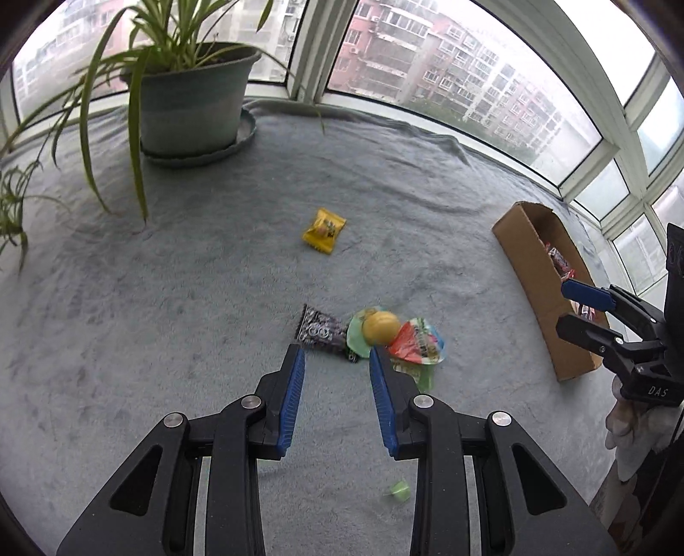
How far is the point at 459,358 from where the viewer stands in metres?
0.22

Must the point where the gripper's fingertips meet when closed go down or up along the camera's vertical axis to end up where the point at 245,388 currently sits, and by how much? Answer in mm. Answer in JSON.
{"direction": "down", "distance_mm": 35}

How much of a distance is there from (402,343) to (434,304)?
0.06m

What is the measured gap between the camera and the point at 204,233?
0.665ft

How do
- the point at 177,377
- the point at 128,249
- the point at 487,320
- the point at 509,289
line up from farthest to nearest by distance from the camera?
the point at 509,289 > the point at 487,320 > the point at 128,249 > the point at 177,377

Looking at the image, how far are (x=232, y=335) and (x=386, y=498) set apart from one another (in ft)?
0.54

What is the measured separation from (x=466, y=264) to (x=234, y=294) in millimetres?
247

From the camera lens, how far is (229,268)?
0.20 meters

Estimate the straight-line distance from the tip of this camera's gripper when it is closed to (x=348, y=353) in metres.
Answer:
0.06

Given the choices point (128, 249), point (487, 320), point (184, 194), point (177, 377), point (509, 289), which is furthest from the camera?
point (509, 289)

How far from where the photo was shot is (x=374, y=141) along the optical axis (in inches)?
13.95

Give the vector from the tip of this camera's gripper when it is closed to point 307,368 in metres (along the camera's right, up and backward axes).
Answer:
(-0.021, -0.024, -0.047)

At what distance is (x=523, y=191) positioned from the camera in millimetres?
493

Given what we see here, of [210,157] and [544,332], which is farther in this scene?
[544,332]

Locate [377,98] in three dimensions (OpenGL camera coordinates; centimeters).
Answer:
(7.4, 34.3, -39.4)

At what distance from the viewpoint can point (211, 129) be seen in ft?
0.70

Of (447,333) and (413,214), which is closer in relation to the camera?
(447,333)

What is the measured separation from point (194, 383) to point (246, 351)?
4.4 cm

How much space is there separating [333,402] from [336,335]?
48mm

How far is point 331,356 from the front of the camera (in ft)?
0.61

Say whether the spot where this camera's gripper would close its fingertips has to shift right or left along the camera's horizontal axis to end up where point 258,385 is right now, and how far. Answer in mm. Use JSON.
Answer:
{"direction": "left", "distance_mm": 28}

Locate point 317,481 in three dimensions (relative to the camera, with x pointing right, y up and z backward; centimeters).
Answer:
(-1.3, -13.2, -13.9)

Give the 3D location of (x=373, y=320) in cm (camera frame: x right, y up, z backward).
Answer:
(2.8, -2.7, -19.6)

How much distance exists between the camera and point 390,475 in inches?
6.02

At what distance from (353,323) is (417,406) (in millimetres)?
125

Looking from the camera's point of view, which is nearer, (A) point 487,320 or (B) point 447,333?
(B) point 447,333

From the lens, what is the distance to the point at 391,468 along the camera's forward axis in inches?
6.12
